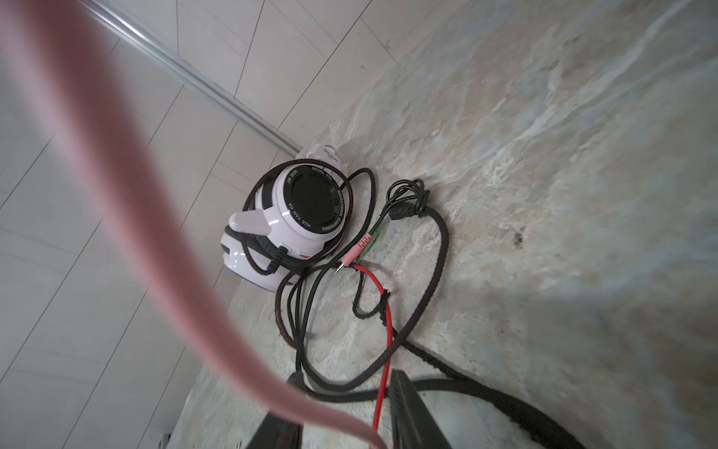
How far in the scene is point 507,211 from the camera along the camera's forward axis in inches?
5.42

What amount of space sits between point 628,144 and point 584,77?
52 millimetres

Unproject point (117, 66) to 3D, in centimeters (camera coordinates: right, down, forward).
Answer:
(-49.8, -36.1, 55.2)

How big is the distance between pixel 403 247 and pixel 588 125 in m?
0.12

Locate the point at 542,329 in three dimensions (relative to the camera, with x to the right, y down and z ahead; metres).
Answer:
(0.081, 0.034, 0.104)

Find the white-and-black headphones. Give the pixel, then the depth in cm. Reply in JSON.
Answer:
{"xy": [287, 225], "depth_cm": 22.5}

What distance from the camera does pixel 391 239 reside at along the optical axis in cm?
20.8

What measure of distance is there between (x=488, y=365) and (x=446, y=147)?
15.1 cm

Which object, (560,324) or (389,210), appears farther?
(389,210)

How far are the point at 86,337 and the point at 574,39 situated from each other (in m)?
0.81

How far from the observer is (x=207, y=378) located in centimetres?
48.3

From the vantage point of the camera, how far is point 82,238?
519mm

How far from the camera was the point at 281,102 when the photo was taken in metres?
0.60

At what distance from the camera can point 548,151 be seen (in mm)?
133

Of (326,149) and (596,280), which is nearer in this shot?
(596,280)

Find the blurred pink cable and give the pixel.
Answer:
[155, 233]

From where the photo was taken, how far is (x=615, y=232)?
0.324ft

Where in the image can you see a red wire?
(390,325)

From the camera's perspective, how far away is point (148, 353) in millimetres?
565

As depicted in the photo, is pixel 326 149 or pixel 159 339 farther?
pixel 159 339
